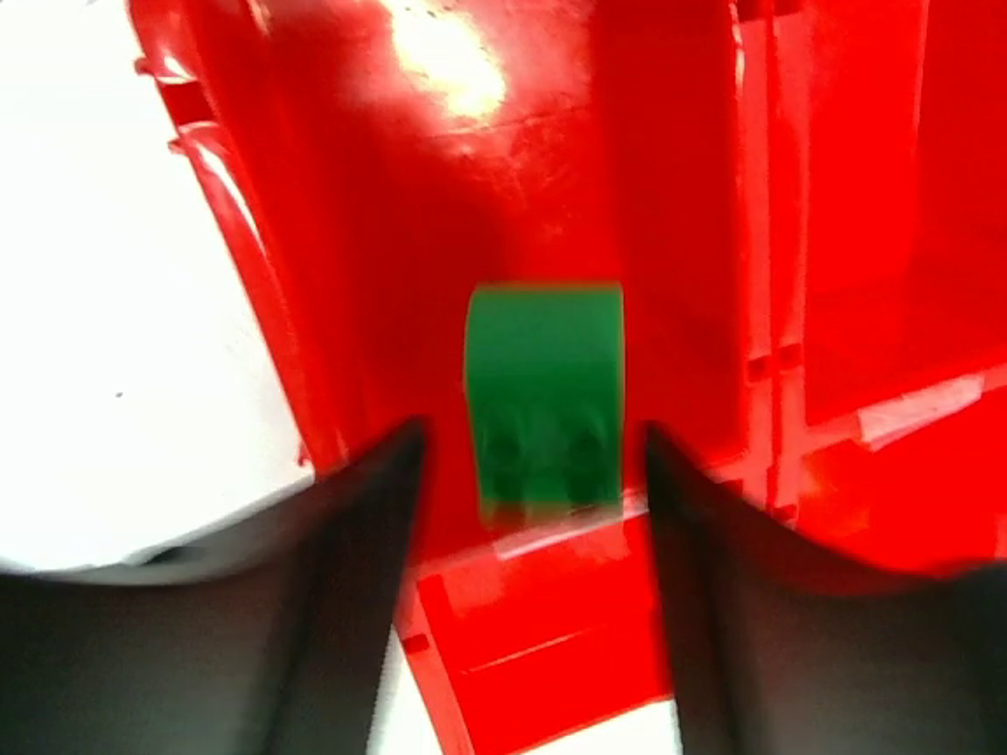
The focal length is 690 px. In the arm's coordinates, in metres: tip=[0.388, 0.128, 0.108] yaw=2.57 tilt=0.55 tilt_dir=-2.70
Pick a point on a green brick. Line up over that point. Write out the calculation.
Green brick: pixel (543, 388)
Spot straight below the gripper: (530, 429)
Error right in the image ≈ -0.001 m
Error up in the image ≈ 0.017 m
Image right, in the arm's axes = (cos(yaw), sin(yaw)) = (cos(2.57), sin(2.57)) = (-0.841, 0.541)
Image up, in the arm's axes = (-sin(yaw), cos(yaw)) = (-0.541, -0.841)
Move = error right · image right + error up · image up = -0.001 · (-0.841, 0.541) + 0.017 · (-0.541, -0.841) = (-0.008, -0.015) m
New position = tip + move = (0.388, 0.128) + (-0.008, -0.015) = (0.380, 0.113) m
Length of the move = √((-0.008)² + (-0.015)²) = 0.017 m
Lined up before moving (within 0.02 m)? 0.017 < 0.02, so yes
